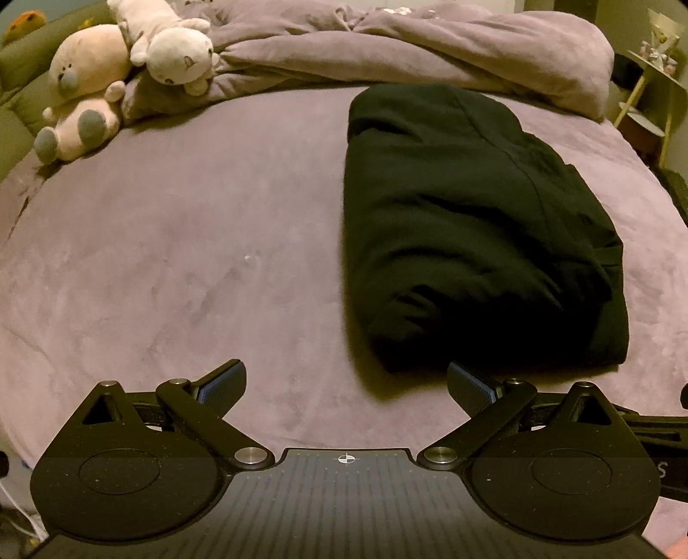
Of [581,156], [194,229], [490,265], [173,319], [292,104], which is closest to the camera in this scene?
[490,265]

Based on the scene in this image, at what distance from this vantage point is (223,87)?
635 millimetres

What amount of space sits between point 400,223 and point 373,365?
0.120m

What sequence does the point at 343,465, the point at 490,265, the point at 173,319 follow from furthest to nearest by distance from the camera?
the point at 173,319, the point at 490,265, the point at 343,465

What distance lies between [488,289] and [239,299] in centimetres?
23.6

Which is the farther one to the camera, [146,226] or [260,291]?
[146,226]

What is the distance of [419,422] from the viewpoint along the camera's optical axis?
0.762 ft

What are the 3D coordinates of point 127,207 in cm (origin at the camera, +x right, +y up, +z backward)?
(-36.6, 13.1, -43.3)

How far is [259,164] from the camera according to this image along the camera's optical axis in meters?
0.460

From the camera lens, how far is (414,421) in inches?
9.18

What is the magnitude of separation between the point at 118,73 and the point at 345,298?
914 millimetres

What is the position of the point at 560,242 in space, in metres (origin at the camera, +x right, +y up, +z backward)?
(0.142, 0.029, -0.177)

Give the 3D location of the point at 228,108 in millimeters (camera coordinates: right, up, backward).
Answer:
(-275, 413, -625)

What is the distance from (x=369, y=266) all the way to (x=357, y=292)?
2.1 cm

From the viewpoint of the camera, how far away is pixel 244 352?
0.280 m

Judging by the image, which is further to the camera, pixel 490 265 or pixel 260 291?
pixel 260 291

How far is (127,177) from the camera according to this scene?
0.494 m

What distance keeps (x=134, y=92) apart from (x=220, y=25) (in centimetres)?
34.7

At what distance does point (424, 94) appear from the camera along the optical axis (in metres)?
0.307

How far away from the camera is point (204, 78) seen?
0.600 meters

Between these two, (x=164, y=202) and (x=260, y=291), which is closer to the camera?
(x=260, y=291)

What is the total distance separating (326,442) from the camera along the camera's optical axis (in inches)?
9.00

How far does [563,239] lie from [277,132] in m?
0.498
